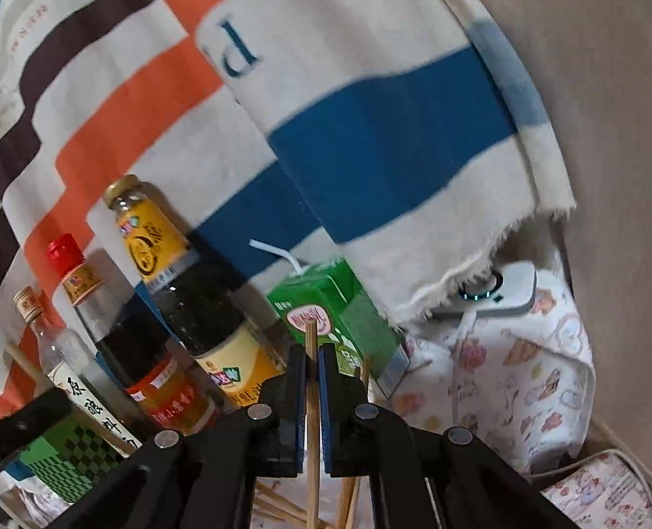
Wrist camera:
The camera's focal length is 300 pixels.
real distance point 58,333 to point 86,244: 10.5 centimetres
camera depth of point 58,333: 22.5 centimetres
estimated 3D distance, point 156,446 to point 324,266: 16.4 centimetres
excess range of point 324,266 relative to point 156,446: 15.1 centimetres
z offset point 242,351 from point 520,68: 9.8 centimetres
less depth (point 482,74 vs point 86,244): Point 482,74
